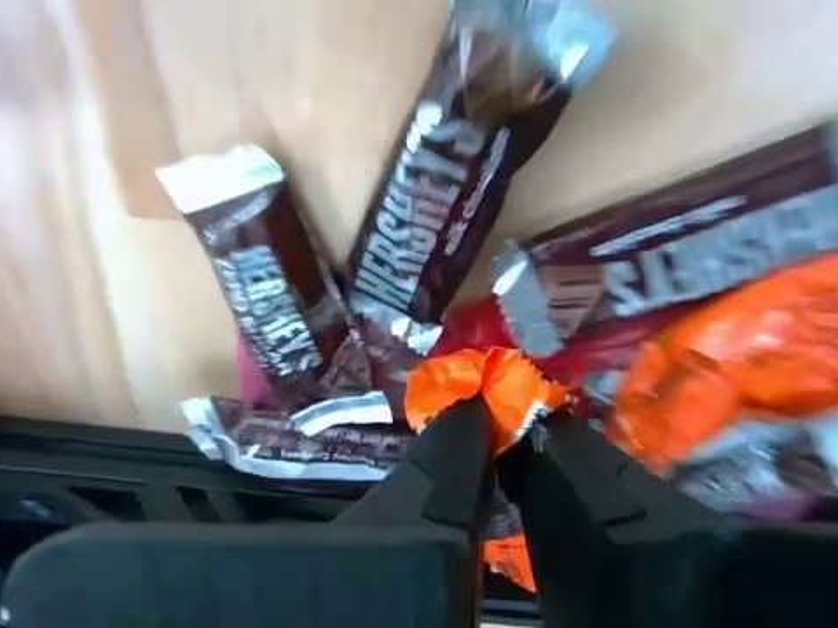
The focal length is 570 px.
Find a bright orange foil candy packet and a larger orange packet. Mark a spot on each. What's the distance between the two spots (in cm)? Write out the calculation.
Bright orange foil candy packet: at (482, 388), depth ≈ 10.1 cm
Larger orange packet: at (781, 341), depth ≈ 12.2 cm
Offset across the image ≈ 6.6 cm
Depth offset = 12.2 - 10.1 = 2.1 cm
Total distance = √(offset across the image² + depth offset²) = √(6.6² + 2.1²) = 6.9 cm
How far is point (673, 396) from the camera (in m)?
0.13
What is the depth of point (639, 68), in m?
0.12
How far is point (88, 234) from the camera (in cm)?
14.4
